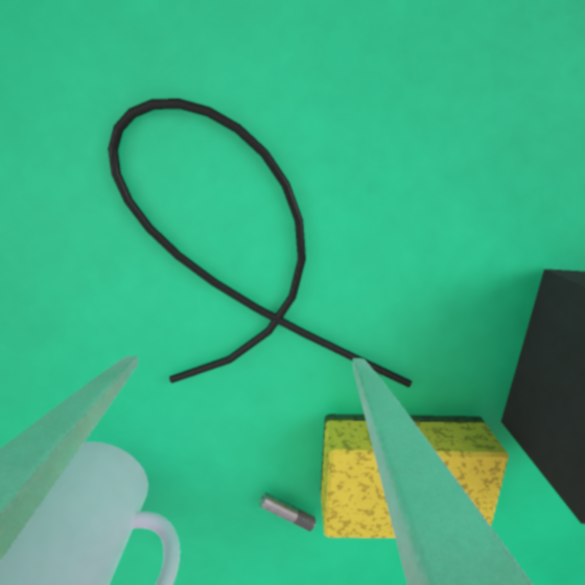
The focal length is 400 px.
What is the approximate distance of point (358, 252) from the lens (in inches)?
9.21

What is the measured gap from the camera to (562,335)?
21.9cm

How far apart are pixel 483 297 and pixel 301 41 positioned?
0.582 ft

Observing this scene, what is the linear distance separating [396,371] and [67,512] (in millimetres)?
213

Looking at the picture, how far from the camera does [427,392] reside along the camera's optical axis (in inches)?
10.48

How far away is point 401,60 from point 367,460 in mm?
222

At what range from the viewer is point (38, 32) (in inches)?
7.72

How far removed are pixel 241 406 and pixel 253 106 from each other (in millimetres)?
187

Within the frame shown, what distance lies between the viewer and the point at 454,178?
8.67 inches

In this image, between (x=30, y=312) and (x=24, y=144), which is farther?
(x=30, y=312)

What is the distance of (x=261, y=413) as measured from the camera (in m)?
0.271

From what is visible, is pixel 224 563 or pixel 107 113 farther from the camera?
pixel 224 563

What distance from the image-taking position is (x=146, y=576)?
1.059 feet

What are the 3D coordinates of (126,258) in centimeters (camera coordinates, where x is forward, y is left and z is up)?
(23.4, 9.8, 2.0)

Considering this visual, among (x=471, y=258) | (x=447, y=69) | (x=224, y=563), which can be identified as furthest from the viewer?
(x=224, y=563)

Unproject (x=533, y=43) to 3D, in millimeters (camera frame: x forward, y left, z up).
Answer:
(199, -121, 125)

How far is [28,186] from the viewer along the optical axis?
0.723 feet
